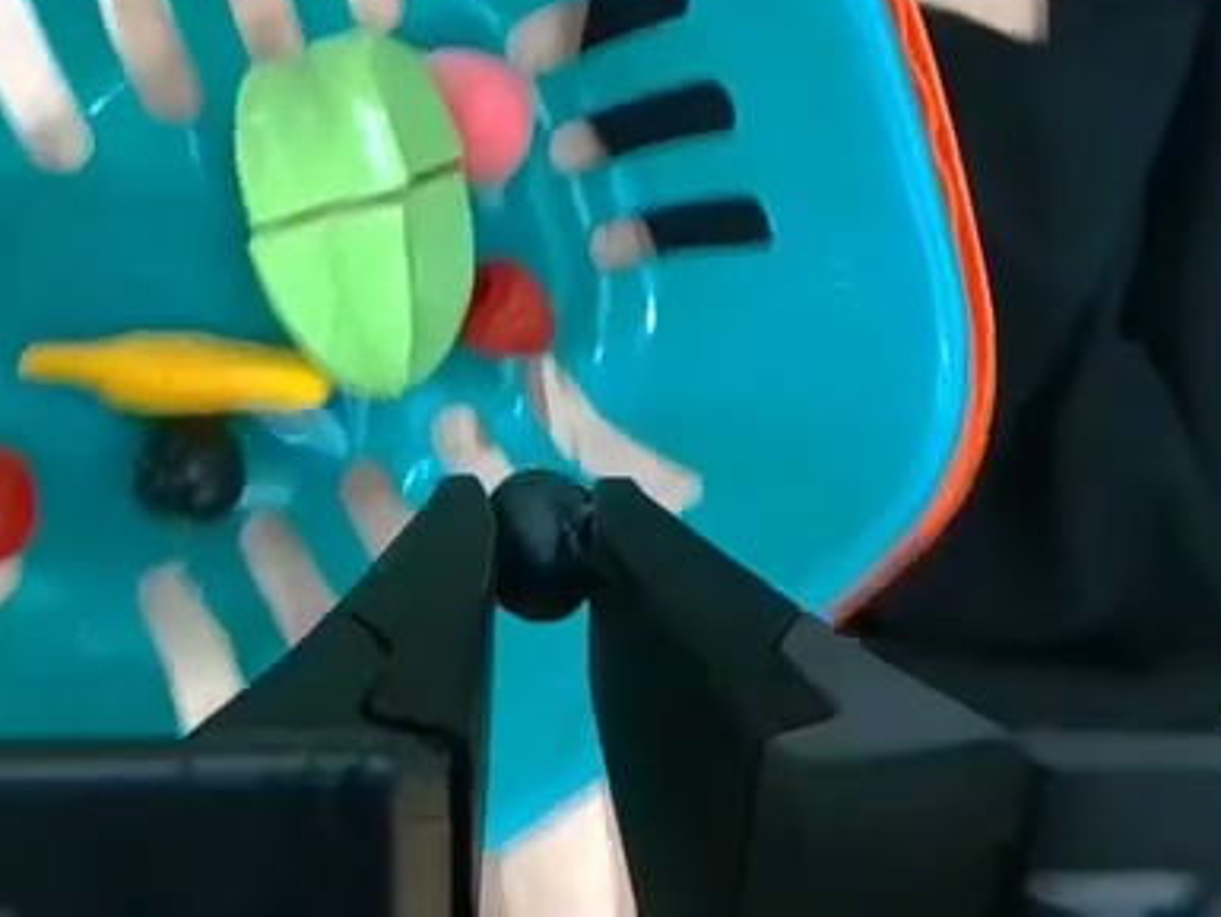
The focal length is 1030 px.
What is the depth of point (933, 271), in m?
0.186
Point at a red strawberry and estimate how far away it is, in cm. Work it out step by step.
Position in the image: (505, 331)
Edges: (509, 261), (509, 356)
Size in pixels = 356 - 261 = 95 px
Actual size ~ 2.3 cm
Distance from the camera = focal length * actual size / size in pixels = 1030 * 2.3 / 95 = 24.9 cm
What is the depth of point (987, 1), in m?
0.298
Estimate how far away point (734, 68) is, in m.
0.215
